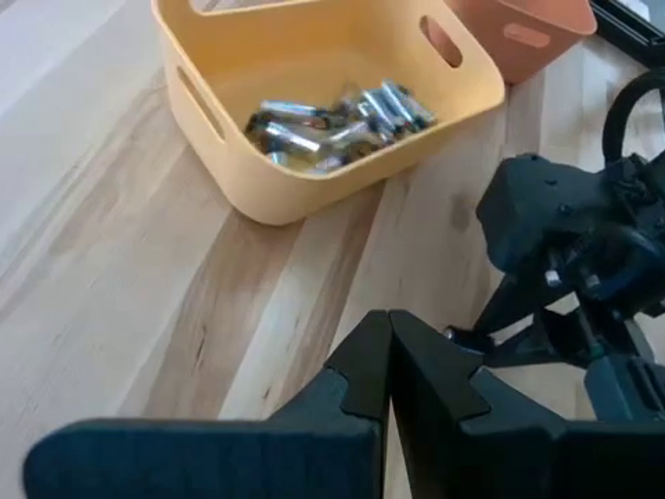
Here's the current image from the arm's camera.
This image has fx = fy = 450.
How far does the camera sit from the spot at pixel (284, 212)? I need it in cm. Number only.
26.0
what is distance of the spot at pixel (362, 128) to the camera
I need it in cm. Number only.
34.1
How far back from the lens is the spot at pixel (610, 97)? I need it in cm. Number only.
51.5
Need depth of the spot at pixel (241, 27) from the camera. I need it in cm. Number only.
29.6
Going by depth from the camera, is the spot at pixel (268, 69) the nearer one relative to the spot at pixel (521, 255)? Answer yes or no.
No
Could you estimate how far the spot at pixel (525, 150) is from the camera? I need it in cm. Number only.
41.4
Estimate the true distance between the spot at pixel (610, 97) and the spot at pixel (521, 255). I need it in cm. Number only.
44.2
